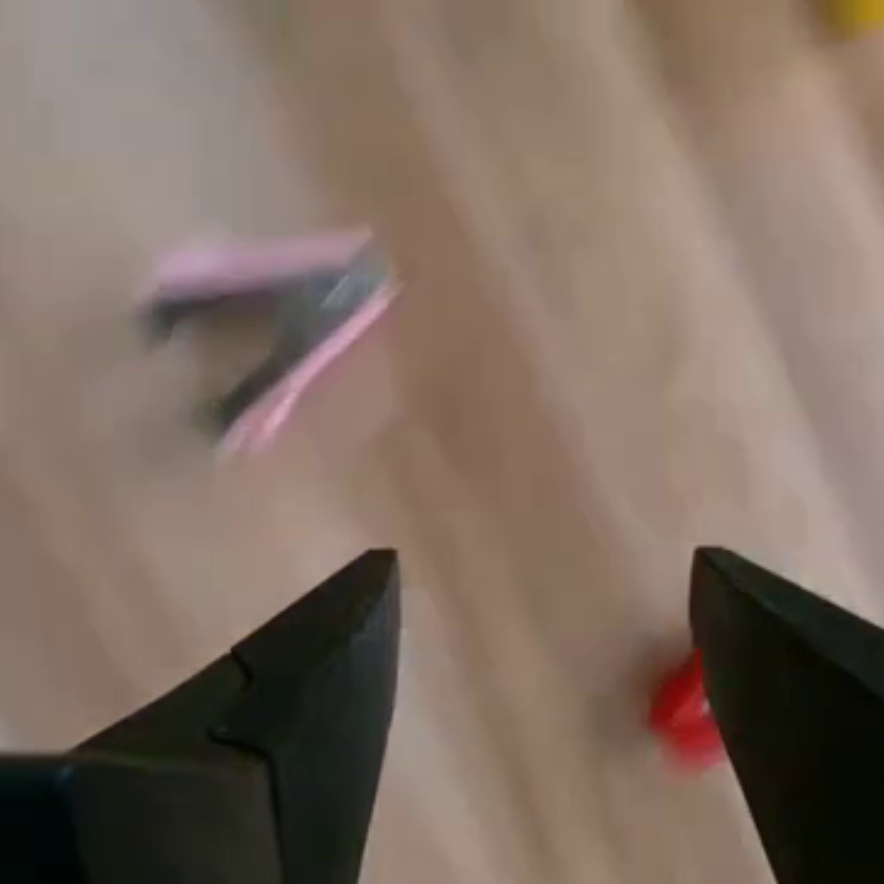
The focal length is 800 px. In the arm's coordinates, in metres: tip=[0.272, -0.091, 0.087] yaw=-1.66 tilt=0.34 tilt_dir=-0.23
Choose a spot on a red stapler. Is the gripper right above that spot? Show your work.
Red stapler: pixel (686, 708)
Where the gripper would land: (506, 506)
Error right in the picture ~ 0.047 m
Error up in the picture ~ -0.053 m
Picture right, in the arm's axes = (cos(yaw), sin(yaw)) = (cos(-1.66), sin(-1.66)) = (-0.089, -0.996)
Picture up, in the arm's axes = (-sin(yaw), cos(yaw)) = (0.996, -0.089)
Move = error right * picture right + error up * picture up = 0.047 * (-0.089, -0.996) + (-0.053) * (0.996, -0.089) = (-0.057, -0.042) m
New position = tip + move = (0.272, -0.091) + (-0.057, -0.042) = (0.215, -0.133) m
Distance to move = sqrt((-0.057)**2 + (-0.042)**2) = 0.071 m
Lined up (within 0.02 m)? 0.071 >= 0.02, so no
